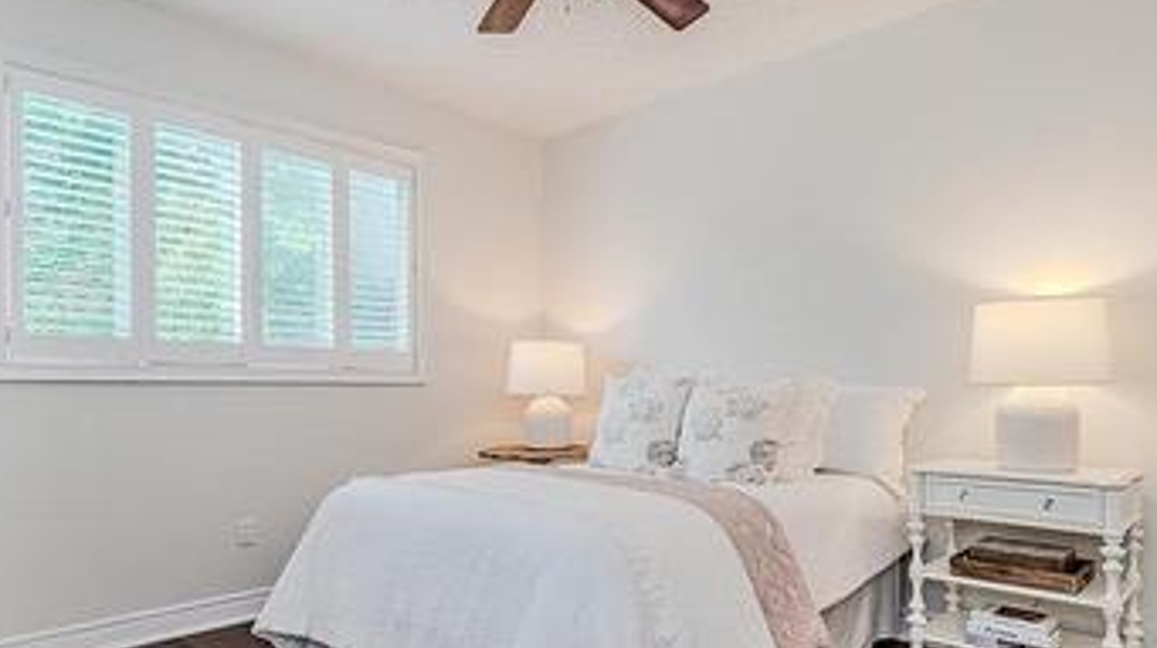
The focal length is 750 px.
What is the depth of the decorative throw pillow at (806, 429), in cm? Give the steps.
Endpoints: (816, 379), (794, 479)
True span ≈ 38.5 cm
Span in the image = √((816 − 794)² + (479 − 379)²) = 102 px
Distance = focal length × true span ÷ span in the image = 750 × 38.5 ÷ 102 = 283.1 cm
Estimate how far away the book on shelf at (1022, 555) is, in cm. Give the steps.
Endpoints: (967, 546), (1083, 560)
True span ≈ 38.3 cm
Span in the image = √((1083 − 967)² + (560 − 546)²) = 117 px
Distance = focal length × true span ÷ span in the image = 750 × 38.3 ÷ 117 = 245.5 cm
